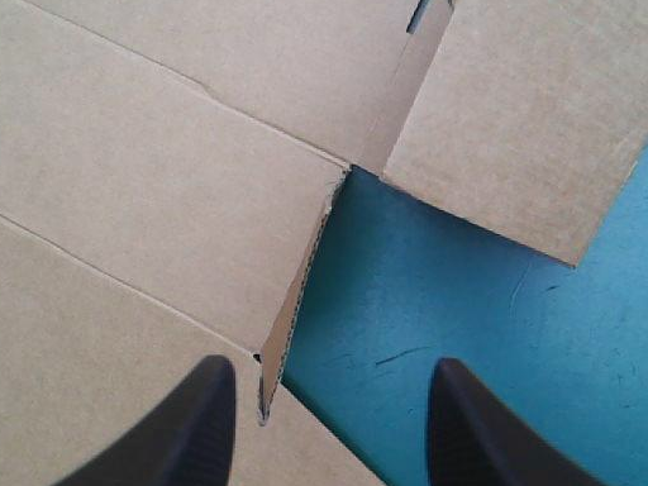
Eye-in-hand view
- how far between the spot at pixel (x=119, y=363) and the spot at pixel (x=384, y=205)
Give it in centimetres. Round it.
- ~15 cm
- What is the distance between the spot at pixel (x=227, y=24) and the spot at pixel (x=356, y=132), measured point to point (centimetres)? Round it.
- Best guess: 8 cm.
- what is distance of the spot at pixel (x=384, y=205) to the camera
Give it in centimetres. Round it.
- Estimated at 28 cm.
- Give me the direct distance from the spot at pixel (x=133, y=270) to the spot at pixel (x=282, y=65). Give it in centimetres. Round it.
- 12 cm
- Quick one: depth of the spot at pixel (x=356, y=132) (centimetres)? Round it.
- About 28 cm.
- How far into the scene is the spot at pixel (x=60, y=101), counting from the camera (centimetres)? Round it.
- Its depth is about 30 cm.
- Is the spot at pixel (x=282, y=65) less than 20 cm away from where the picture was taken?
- No.
